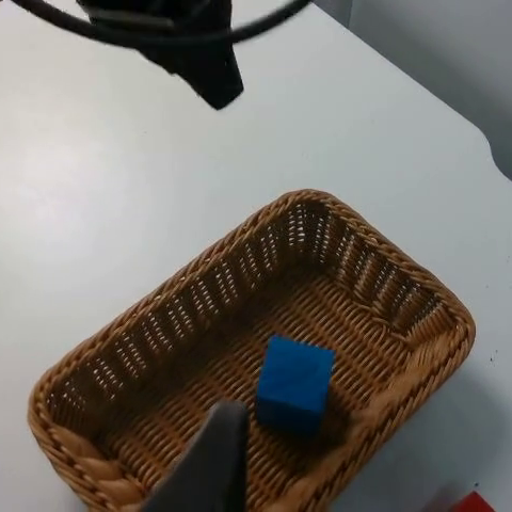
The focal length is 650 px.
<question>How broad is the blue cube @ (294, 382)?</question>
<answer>approximately 0.049 m</answer>
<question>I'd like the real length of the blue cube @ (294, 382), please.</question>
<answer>approximately 0.070 m</answer>
